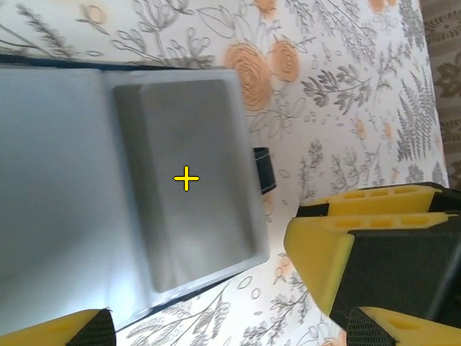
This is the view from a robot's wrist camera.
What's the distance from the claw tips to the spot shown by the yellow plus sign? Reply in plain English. From the fingertips, the distance to the spot shown by the yellow plus sign comes to 7 centimetres.
